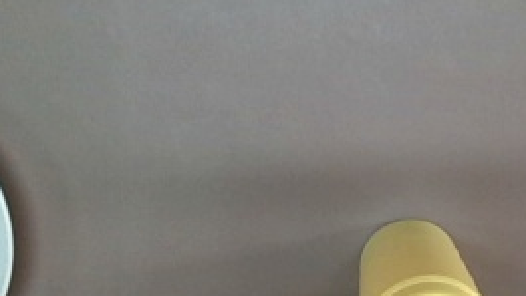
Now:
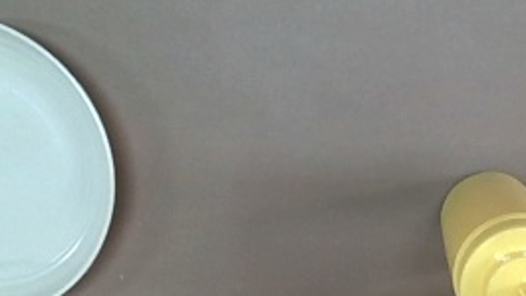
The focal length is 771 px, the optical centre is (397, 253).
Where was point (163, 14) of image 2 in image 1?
[61, 63]
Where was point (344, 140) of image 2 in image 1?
[256, 190]
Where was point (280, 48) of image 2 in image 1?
[186, 97]
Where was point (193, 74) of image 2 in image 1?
[95, 125]
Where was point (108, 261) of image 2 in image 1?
out of view
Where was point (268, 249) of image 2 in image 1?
out of view
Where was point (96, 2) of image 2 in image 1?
out of view
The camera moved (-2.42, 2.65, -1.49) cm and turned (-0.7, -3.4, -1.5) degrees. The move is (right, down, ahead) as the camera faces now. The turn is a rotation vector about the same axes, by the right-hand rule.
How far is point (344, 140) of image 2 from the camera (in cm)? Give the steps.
Same point in image 1: (256, 190)
Lens distortion: small
Without the rotation = (256, 190) rotated by (0.7, 3.4, 1.5) degrees = (304, 178)
Parallax in x = 304 − 344 = -40 px
Pixels from centre = 304 − 397 = -93 px
Depth = (focal length × move right − pixels from centre × move ahead) / parallax = (771 × (-2.42) − (-93) × (-1.49)) / (-40) = (-1865.82 − 138.57) / (-40) = -2004.39 / (-40) = 50.1 cm
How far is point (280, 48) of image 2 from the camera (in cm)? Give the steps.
Same point in image 1: (186, 97)
Lens distortion: small
Without the rotation = (186, 97) rotated by (0.7, 3.4, 1.5) degrees = (238, 85)
Parallax in x = 238 − 280 = -42 px
Pixels from centre = 238 − 397 = -159 px
Depth = (focal length × move right − pixels from centre × move ahead) / parallax = (771 × (-2.42) − (-159) × (-1.49)) / (-42) = (-1865.82 − 236.91) / (-42) = -2102.73 / (-42) = 50.1 cm
